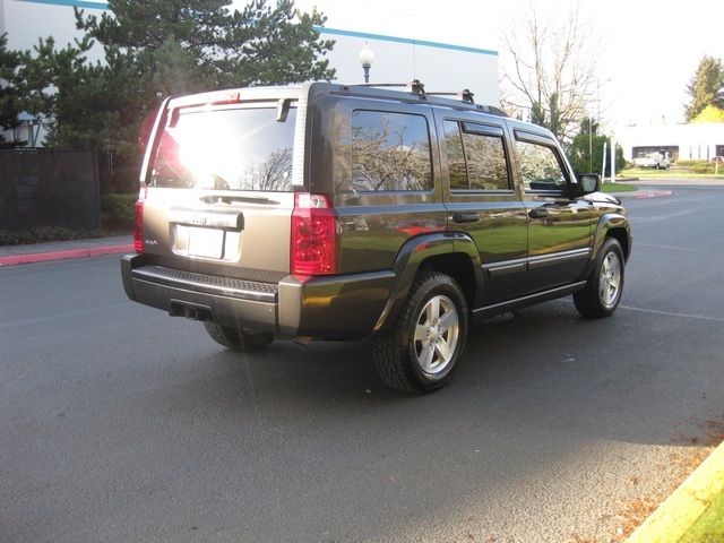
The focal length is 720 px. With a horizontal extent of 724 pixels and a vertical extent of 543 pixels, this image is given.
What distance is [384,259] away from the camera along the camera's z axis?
4.58 meters

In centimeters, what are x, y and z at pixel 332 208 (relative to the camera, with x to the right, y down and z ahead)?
(-18, -37, 429)

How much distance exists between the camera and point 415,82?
16.6 ft

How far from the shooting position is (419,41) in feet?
120

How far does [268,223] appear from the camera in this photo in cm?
439

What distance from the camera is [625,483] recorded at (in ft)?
12.0

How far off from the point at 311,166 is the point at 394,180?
71 cm

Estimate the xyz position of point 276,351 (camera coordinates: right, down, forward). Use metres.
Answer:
(-0.72, 0.67, 6.10)

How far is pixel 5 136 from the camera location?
64.6 ft

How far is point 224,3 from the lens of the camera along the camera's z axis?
19484 millimetres

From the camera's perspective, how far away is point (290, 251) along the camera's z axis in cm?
431

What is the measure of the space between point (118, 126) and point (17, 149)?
247 centimetres

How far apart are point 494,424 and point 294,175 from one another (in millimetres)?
1951

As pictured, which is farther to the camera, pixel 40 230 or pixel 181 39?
pixel 181 39

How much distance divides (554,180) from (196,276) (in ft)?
11.4

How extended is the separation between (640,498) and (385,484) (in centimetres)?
124

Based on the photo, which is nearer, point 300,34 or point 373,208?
point 373,208

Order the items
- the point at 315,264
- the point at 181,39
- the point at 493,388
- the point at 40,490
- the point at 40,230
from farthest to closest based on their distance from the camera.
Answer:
1. the point at 181,39
2. the point at 40,230
3. the point at 493,388
4. the point at 315,264
5. the point at 40,490

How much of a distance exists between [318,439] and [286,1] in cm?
1820

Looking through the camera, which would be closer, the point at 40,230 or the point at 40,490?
the point at 40,490

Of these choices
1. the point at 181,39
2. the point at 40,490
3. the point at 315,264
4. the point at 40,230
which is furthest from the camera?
the point at 181,39

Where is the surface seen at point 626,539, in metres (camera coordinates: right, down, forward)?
(1.12, 1.14, 3.07)

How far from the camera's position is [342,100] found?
14.7ft
